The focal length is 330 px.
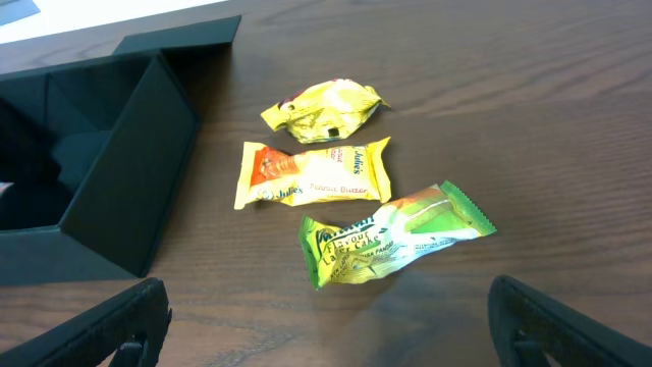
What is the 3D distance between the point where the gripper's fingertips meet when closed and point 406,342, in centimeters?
12.1

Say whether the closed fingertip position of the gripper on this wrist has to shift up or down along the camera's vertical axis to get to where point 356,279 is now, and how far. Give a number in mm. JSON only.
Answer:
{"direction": "down", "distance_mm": 28}

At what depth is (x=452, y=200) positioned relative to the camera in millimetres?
228

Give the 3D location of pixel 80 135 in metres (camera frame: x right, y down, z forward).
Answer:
(-0.273, -0.053, 0.369)

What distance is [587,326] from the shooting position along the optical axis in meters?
0.066

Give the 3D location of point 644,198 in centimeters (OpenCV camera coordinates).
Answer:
(21.3, 1.1, 21.6)

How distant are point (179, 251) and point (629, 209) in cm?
31.5

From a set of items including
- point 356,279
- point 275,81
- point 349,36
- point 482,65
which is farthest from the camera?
point 349,36

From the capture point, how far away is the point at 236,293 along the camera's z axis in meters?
0.225

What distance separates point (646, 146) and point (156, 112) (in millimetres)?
380

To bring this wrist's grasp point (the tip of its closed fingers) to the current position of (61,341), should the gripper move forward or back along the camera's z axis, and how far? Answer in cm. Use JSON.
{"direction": "back", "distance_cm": 3.2}

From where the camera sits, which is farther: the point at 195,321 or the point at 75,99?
the point at 75,99

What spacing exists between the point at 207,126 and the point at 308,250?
205mm

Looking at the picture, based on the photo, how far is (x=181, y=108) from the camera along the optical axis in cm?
31.5

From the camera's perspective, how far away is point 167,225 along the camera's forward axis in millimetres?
272

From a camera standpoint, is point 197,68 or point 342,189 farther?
point 197,68

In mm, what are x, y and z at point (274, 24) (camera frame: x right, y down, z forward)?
(-67, -217, 456)

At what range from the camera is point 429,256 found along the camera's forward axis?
0.218 meters

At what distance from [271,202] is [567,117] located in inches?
9.94

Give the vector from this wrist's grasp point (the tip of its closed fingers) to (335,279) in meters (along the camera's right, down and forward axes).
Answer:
(0.008, 0.026, 0.110)

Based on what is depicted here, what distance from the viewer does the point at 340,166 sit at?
25.4cm

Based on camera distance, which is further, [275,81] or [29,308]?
[275,81]

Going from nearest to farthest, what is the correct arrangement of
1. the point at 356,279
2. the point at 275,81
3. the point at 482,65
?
the point at 356,279
the point at 482,65
the point at 275,81

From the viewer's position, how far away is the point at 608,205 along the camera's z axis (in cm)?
21.8

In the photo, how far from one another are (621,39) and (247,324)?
16.51 inches

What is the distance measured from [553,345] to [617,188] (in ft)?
0.733

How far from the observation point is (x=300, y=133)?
0.300m
